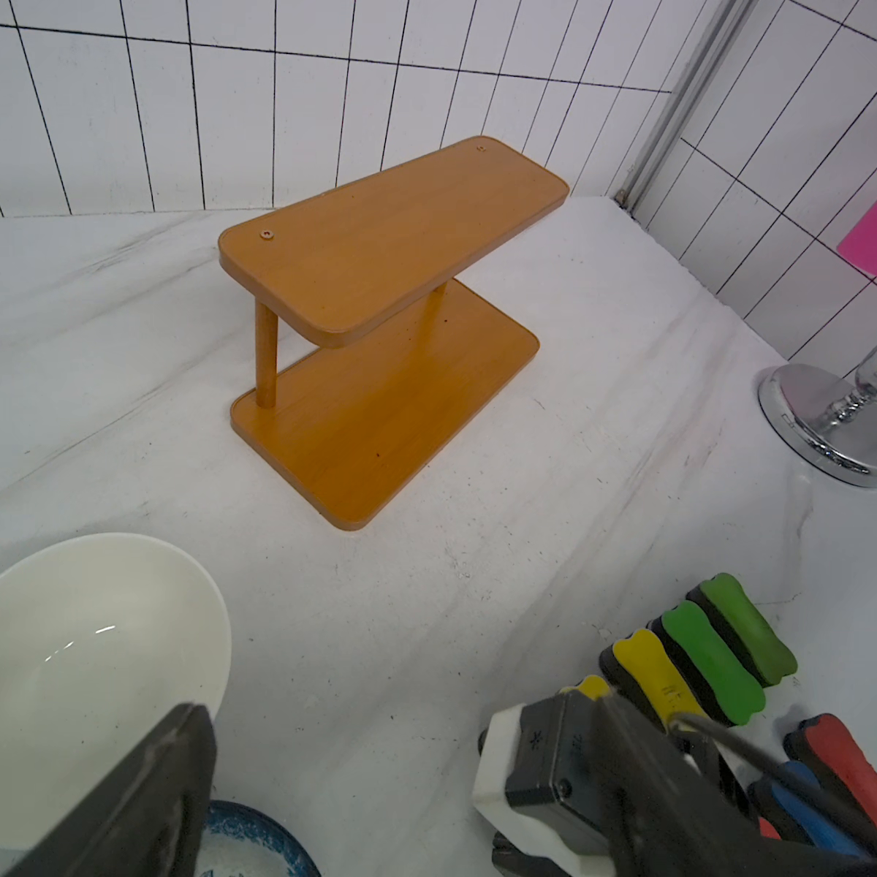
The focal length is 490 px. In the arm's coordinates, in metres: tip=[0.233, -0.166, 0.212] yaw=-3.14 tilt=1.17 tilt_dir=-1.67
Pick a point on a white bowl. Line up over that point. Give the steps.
White bowl: at (71, 682)
Spot straight below the gripper: (292, 813)
Gap right in the picture ≈ -0.121 m
Gap up in the picture ≈ 0.050 m
Picture right, in the arm's axes = (cos(yaw), sin(yaw)) = (cos(-3.14), sin(-3.14)) = (-1.000, -0.002)
Picture up, in the arm's axes = (-sin(yaw), cos(yaw)) = (0.002, -1.000)
Move = gap right × picture right + gap up × picture up = -0.121 × (-1.000, -0.002) + 0.050 × (0.002, -1.000) = (0.121, -0.050) m
Target = tip + move = (0.233, -0.166) + (0.121, -0.050) = (0.354, -0.216) m
Distance to move = √(0.121² + (-0.050)²) = 0.131 m
Lined up already (within 0.02 m)? 0.131 ≥ 0.02, so no
